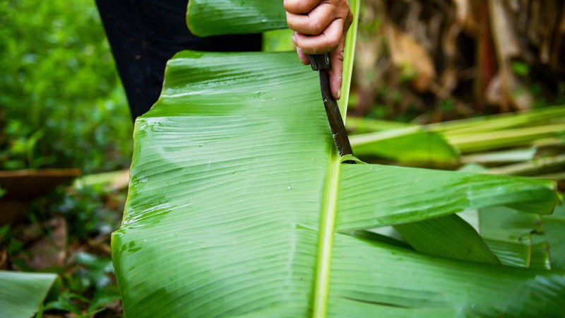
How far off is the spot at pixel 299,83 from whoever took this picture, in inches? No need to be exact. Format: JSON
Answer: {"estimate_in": 39}
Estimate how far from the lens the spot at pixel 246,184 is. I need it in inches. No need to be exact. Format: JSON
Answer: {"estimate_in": 33}
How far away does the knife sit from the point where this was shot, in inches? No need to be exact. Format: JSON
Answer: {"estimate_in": 35}
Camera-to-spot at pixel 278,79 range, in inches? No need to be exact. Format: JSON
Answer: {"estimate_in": 40}
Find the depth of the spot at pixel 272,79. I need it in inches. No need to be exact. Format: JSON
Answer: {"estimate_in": 40}
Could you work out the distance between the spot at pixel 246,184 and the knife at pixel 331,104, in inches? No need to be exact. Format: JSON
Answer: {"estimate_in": 6}
